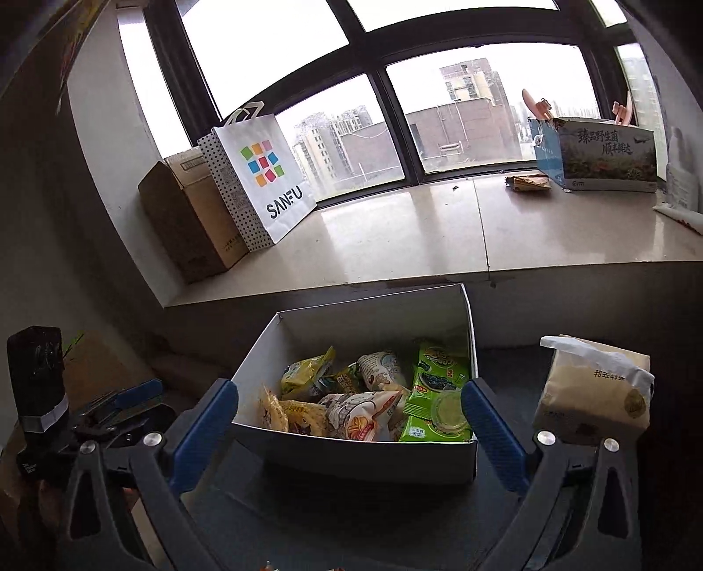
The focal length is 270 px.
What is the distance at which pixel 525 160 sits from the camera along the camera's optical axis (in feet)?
1.974

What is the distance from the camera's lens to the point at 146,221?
69.1 centimetres

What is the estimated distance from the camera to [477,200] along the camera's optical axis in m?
0.498

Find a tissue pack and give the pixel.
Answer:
(593, 391)

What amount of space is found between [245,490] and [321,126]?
3.288ft

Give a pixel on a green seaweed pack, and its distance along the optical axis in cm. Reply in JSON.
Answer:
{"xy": [435, 374], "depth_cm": 30.3}

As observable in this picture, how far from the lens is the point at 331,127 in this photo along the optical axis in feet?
2.541

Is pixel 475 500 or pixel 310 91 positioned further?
pixel 310 91

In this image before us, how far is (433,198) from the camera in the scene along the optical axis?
1.972 ft

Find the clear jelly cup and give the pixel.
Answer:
(449, 412)

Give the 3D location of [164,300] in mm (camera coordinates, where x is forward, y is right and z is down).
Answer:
(764, -611, -13)

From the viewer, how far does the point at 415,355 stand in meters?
0.386

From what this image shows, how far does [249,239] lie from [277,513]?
719 millimetres

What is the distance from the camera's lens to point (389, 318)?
0.370 meters

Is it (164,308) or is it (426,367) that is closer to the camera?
(426,367)

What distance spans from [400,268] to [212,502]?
45.8 cm

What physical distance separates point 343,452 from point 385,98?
2.839ft

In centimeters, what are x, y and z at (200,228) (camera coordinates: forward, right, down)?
(66.2, -40.9, -21.3)

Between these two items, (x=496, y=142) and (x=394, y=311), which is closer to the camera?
(x=394, y=311)

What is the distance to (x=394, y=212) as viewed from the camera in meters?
0.603
